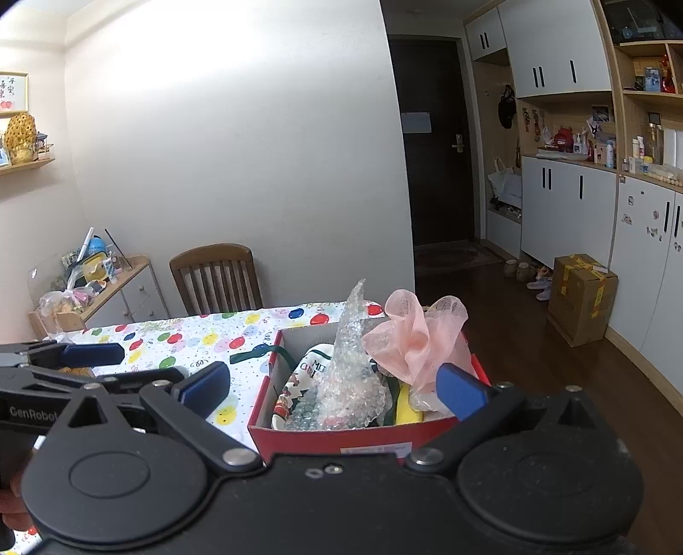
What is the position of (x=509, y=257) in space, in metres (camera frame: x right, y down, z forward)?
(1.531, -0.295, 2.495)

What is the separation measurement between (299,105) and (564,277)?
1612mm

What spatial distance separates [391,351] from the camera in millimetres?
349

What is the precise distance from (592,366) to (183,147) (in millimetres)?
2276

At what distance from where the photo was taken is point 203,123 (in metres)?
1.15

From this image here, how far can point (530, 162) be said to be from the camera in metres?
1.89

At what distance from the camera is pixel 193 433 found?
2.42 inches

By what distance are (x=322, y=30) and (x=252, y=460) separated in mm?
1486

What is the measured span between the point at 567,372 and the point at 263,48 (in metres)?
2.09

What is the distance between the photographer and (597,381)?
45.09 inches

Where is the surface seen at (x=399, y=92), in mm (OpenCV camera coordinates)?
(592, -1810, 2459)

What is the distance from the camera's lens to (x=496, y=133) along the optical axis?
245.9 cm

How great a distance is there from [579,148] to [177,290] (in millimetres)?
2755

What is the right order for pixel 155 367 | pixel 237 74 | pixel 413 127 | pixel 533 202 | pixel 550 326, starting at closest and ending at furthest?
pixel 155 367 < pixel 237 74 < pixel 550 326 < pixel 533 202 < pixel 413 127

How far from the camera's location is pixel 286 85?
3.655 feet

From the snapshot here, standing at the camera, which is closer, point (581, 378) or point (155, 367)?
point (155, 367)

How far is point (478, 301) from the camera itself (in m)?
2.06

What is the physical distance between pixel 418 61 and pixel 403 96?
0.41 m

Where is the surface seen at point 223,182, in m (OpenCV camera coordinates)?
(-0.486, -0.473, 1.271)

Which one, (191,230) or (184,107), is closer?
(184,107)

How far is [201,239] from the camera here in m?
1.37

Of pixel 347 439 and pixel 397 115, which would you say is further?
pixel 397 115

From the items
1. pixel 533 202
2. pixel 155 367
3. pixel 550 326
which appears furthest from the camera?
pixel 533 202
